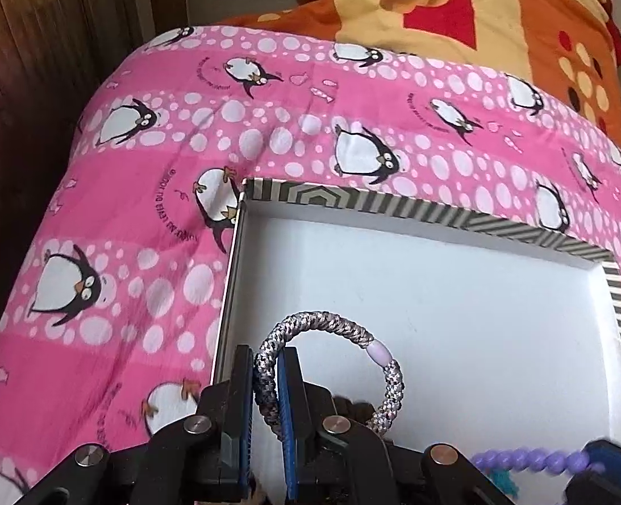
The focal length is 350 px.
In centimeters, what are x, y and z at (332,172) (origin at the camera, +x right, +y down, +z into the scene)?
(1.7, -5.8, 25.2)

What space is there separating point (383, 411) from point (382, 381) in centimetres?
5.8

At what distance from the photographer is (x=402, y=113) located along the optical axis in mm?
286

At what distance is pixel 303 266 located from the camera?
8.21 inches

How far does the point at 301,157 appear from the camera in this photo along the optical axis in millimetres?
252

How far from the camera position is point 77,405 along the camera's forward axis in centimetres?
14.0

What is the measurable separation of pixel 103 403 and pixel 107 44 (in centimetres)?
48.5

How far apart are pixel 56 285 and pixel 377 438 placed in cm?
19.1

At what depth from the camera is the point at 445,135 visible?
281 millimetres

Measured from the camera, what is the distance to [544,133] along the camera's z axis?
12.11 inches

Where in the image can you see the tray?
[620,302]

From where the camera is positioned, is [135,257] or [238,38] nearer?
[135,257]

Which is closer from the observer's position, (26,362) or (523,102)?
(26,362)

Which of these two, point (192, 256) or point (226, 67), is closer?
point (192, 256)

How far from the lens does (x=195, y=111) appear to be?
0.244 meters

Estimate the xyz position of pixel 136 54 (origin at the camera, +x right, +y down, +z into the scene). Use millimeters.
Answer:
(-172, -211, 289)

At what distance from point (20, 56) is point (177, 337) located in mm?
348

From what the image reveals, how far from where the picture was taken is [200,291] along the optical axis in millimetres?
190

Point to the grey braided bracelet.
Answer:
(324, 322)
